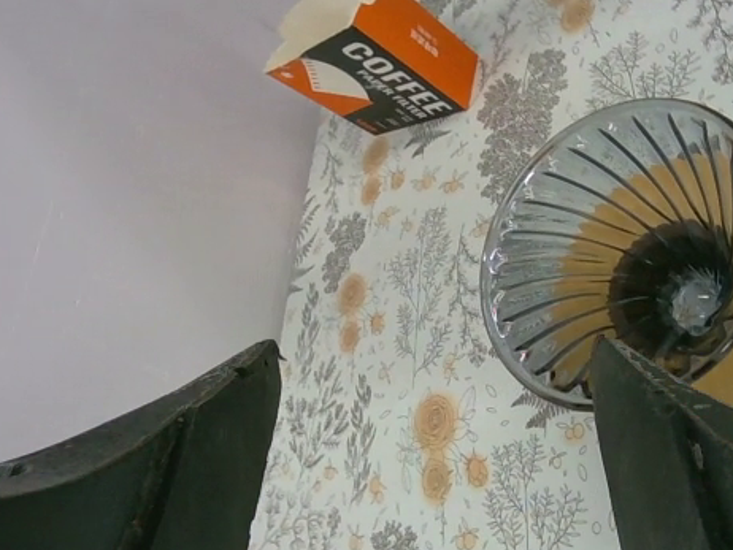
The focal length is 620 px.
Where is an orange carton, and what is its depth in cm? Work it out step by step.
Pixel: (364, 49)
Edges: (301, 2), (436, 118)
Size in the image = √((436 − 301)² + (118 − 2)²) = 178 px
Real size ≈ 15.2 cm
Depth = focal length × real size / size in the image = 620 × 15.2 / 178 = 52.9 cm
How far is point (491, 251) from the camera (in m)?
0.247
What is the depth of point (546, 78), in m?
0.489
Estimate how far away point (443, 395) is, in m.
0.467
